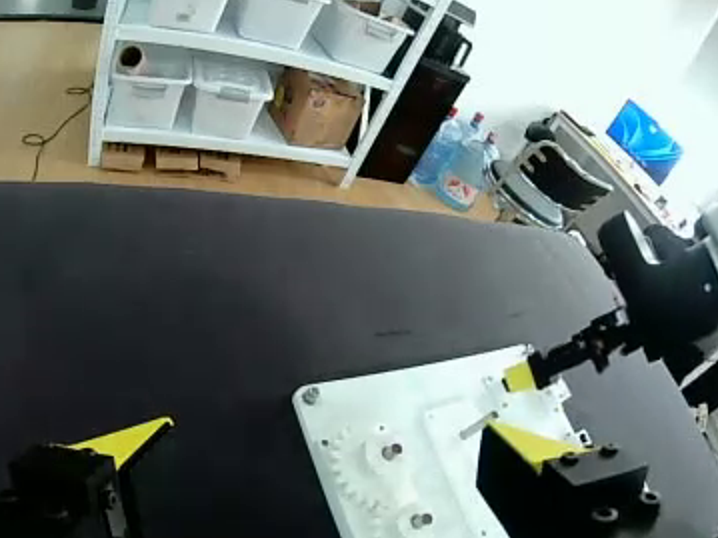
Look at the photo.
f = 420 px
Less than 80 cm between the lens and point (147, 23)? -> no
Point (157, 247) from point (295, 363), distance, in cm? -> 15.2 cm
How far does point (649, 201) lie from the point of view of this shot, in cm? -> 236.4 cm
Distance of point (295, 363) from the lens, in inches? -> 12.5 in
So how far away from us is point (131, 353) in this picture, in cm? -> 25.6 cm
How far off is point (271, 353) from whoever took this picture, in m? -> 0.315 m
